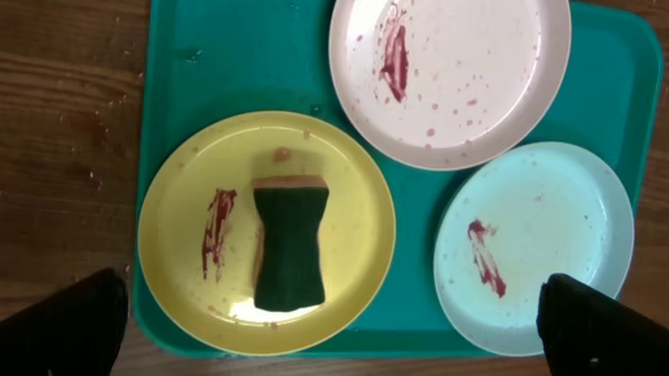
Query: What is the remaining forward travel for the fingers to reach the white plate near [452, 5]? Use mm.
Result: 257 mm
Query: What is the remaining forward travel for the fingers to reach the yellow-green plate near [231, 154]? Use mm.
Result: 205 mm
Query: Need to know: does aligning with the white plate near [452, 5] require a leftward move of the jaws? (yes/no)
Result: no
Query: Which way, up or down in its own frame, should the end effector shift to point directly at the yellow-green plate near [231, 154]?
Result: down
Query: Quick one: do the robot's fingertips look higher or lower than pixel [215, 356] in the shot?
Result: higher
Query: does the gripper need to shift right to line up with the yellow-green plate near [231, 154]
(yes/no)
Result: no
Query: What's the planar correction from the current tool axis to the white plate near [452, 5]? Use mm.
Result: right: 89 mm, up: 25 mm
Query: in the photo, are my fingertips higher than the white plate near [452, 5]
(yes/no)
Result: no
